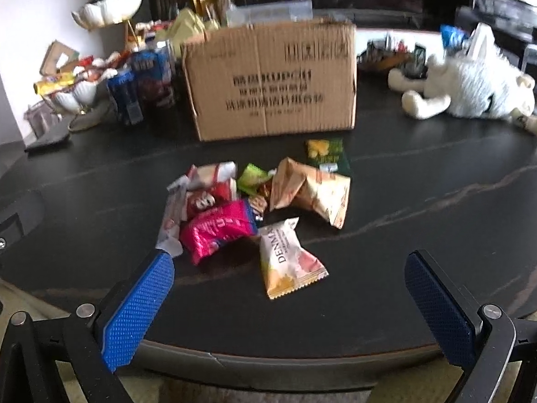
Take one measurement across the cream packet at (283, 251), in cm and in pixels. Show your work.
Physical size ~ 5.9 cm
Edge pixels: (272, 224), (299, 289)
Size in the image = sqrt((299 - 272)**2 + (289 - 224)**2) = 70 px
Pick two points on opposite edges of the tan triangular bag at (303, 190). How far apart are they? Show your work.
Physical size ~ 8.2 cm
Edge pixels: (271, 181), (348, 203)
Size in the image = sqrt((348 - 271)**2 + (203 - 181)**2) = 80 px
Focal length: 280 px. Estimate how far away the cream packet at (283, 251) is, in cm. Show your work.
Depth = focal length * physical size / size in the image = 280 * 5.9 / 70 = 23.6 cm
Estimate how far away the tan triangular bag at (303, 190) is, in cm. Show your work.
Depth = focal length * physical size / size in the image = 280 * 8.2 / 80 = 28.7 cm
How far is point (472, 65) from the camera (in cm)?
39.4
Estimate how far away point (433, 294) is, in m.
0.081
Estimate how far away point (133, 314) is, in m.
0.073
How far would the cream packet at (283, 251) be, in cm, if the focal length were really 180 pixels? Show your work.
Depth = focal length * physical size / size in the image = 180 * 5.9 / 70 = 15.2 cm
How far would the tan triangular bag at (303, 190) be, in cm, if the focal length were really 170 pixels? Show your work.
Depth = focal length * physical size / size in the image = 170 * 8.2 / 80 = 17.4 cm
